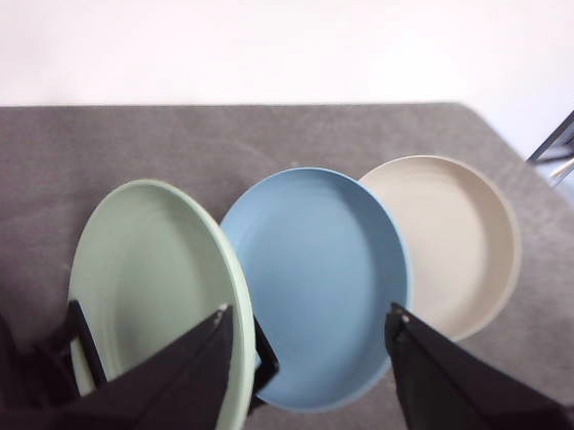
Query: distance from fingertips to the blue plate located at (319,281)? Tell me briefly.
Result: Roughly 26.5 cm.
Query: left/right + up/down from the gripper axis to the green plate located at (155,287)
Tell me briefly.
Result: Shift 11.0 cm left and 8.5 cm down.
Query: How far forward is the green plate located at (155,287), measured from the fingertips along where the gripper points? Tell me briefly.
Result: 18.0 cm along the approach axis.
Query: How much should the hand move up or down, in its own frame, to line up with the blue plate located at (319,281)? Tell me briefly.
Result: Move the gripper 11.1 cm down.
